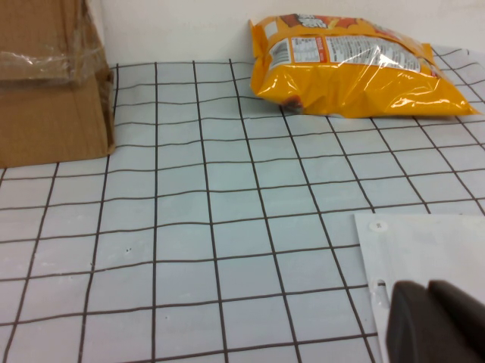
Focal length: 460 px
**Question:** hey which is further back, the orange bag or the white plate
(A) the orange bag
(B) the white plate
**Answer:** A

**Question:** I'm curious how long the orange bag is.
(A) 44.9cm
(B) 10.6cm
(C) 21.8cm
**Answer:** C

